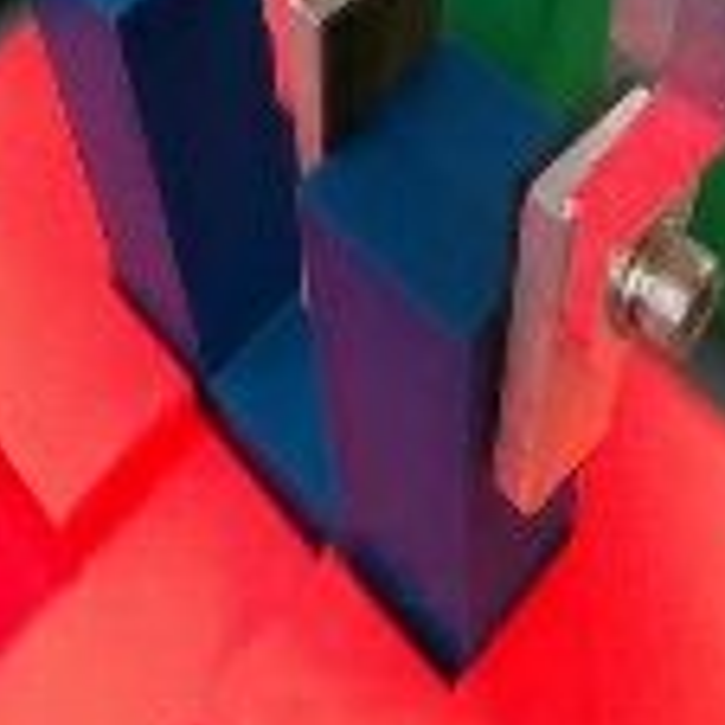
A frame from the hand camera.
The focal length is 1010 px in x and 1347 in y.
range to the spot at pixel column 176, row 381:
20.6 centimetres
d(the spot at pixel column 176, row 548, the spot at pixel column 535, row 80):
14.9 centimetres
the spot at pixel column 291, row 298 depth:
21.9 centimetres
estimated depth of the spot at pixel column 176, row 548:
19.9 centimetres
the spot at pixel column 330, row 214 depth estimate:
13.7 centimetres
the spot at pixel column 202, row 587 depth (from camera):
19.4 centimetres
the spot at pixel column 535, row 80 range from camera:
28.6 centimetres
